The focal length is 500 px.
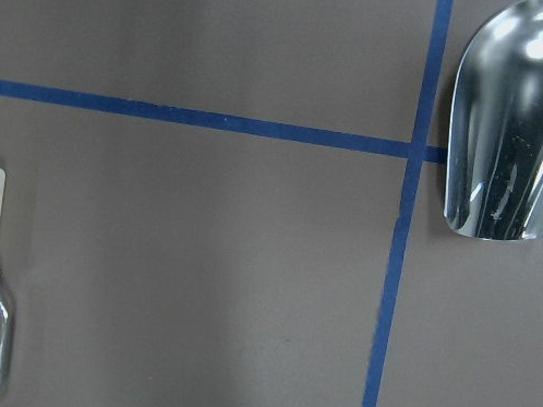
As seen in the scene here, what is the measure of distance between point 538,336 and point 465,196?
114 mm

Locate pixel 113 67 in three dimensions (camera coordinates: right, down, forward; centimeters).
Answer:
(-10.0, -8.6, 32.3)

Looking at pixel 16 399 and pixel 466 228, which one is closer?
pixel 466 228

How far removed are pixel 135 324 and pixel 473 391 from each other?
0.23m

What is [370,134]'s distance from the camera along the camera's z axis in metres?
0.32

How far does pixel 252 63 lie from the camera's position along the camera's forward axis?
0.32m

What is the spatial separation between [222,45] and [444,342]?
0.797ft

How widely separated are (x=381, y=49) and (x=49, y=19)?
0.685 ft

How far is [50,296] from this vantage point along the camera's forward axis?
33.8 cm

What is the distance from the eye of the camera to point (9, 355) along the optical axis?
0.34 meters

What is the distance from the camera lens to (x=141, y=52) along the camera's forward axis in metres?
0.32

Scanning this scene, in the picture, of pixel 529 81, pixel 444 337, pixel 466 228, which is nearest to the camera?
pixel 529 81

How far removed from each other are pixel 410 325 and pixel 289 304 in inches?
3.25

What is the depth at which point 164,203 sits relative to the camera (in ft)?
1.09

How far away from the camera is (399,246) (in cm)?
33.0

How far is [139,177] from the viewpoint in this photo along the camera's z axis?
1.081ft

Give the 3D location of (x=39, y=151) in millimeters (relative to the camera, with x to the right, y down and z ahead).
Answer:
(-149, -34, 329)

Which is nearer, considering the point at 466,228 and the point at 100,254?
the point at 466,228

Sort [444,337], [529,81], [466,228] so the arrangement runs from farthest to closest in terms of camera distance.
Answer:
[444,337] > [466,228] > [529,81]

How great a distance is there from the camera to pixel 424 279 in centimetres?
33.2

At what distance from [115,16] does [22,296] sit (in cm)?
19.2

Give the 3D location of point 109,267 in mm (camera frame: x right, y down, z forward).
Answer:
(-107, 43, 336)
